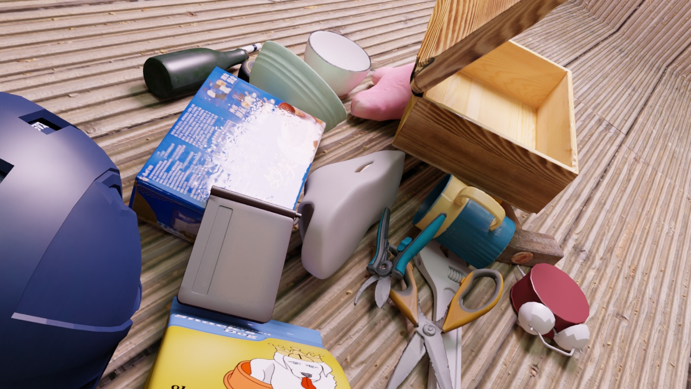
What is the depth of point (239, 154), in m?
0.53
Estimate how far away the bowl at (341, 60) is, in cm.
84.2
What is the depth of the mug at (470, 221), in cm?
63.2
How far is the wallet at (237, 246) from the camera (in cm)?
46.9
